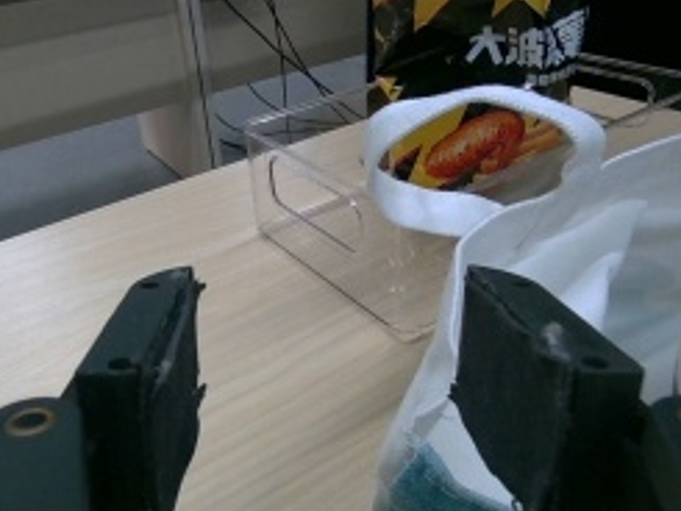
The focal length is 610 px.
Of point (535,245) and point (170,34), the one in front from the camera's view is point (535,245).
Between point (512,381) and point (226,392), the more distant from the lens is point (226,392).
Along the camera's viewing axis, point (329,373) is 299 mm out.
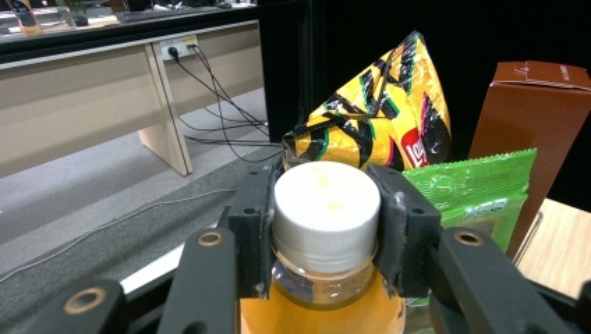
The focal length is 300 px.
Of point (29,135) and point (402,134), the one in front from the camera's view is point (402,134).
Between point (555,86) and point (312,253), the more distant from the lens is point (555,86).
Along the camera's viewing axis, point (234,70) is 1539 mm out.
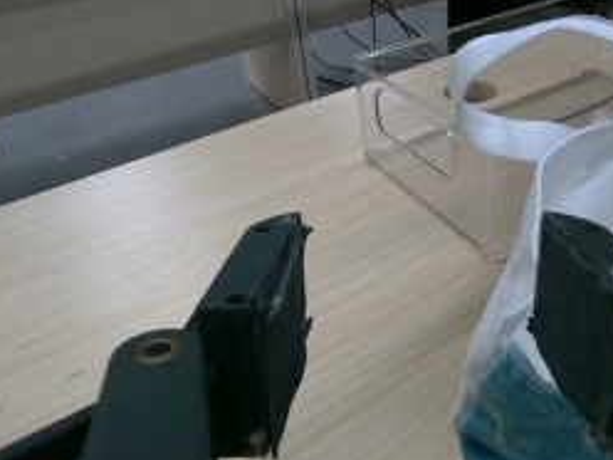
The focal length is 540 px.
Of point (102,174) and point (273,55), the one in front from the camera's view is point (102,174).
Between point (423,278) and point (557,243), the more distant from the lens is point (423,278).
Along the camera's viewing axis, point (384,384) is 247 mm out.
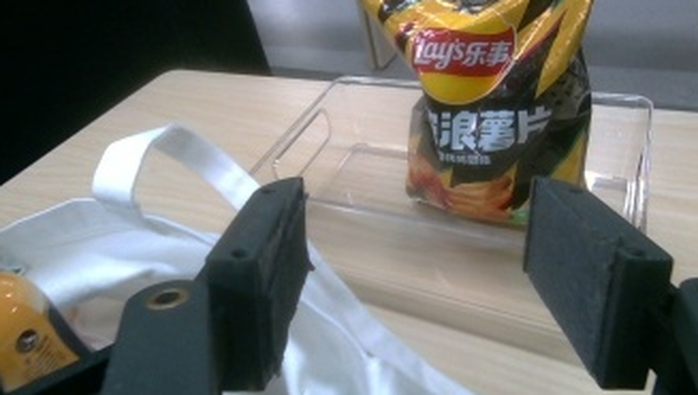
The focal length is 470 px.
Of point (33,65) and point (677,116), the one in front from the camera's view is point (677,116).
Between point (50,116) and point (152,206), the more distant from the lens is point (50,116).
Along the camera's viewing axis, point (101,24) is 1355 mm out.
